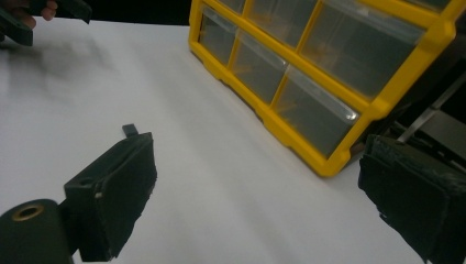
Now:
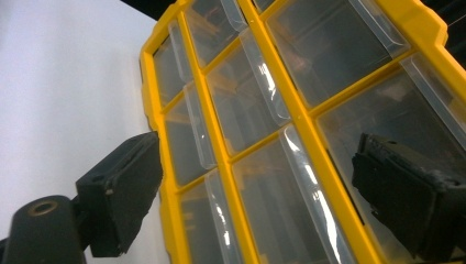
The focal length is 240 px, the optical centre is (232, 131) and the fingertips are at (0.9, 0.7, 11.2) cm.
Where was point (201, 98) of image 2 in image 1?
[254, 33]
